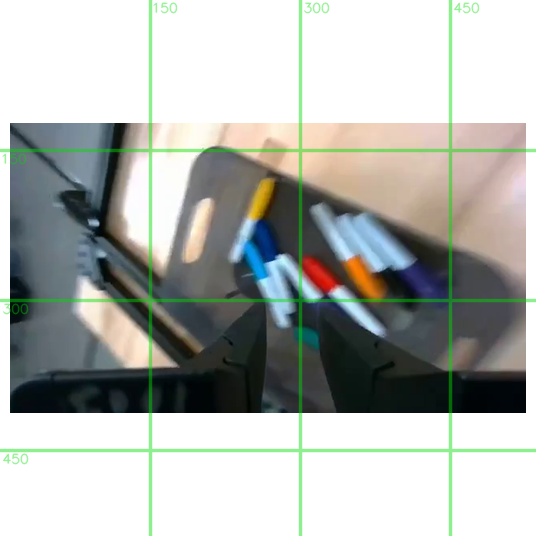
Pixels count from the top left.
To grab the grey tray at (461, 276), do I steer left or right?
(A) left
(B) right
B

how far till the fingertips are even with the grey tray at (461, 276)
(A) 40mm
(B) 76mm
B

